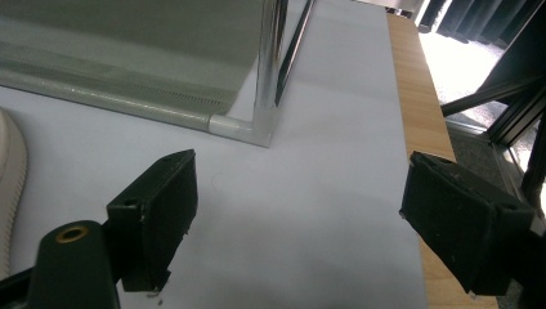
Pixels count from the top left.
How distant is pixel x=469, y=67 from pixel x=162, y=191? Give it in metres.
Looks like 1.609 m.
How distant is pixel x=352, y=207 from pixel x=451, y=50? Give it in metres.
Looks like 1.619 m.
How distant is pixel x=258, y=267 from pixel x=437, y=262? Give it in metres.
Looks like 0.090 m.
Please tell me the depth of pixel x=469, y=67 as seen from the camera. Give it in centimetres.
Roughly 130.0 cm.
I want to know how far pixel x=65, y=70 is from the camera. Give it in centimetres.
Its depth is about 19.0 cm.
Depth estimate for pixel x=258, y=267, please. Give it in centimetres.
Maybe 11.8 cm.
